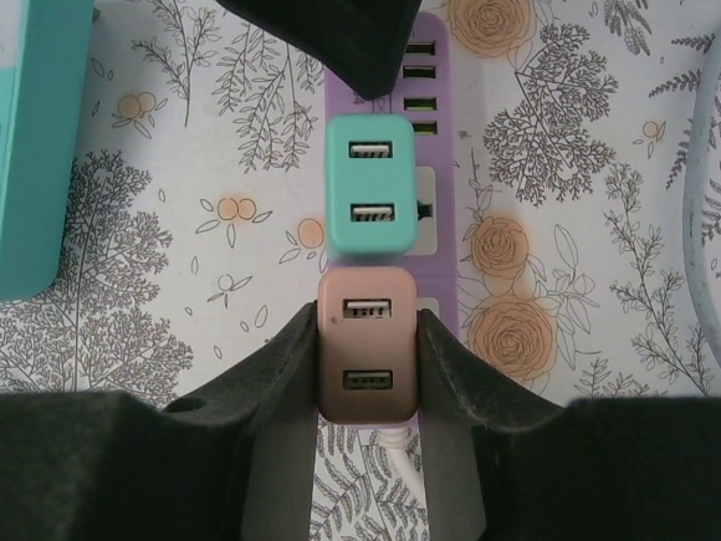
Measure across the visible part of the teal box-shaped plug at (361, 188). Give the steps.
Real span ≈ 2.5 cm
Opposite edges: (326, 188), (415, 188)
Apparent span = 415 - 326 = 89 px
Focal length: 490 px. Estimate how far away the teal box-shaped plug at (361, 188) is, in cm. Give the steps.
Distance = focal length · real span / apparent span = 490 · 2.5 / 89 = 13.8 cm
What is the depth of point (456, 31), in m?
0.221
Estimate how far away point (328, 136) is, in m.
0.138
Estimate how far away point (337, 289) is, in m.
0.127
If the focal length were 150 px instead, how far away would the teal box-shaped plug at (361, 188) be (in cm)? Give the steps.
Distance = focal length · real span / apparent span = 150 · 2.5 / 89 = 4.2 cm
